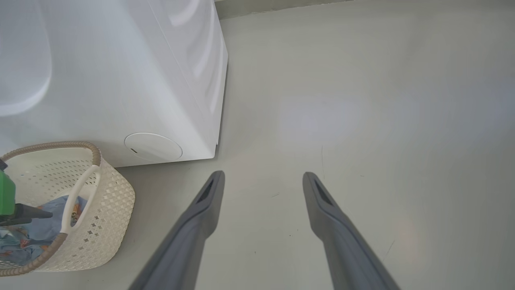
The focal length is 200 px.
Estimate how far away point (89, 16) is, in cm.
19.1
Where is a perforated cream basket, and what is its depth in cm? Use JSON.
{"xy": [56, 169], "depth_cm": 40.5}
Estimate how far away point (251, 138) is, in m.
0.466
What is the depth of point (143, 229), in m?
0.381
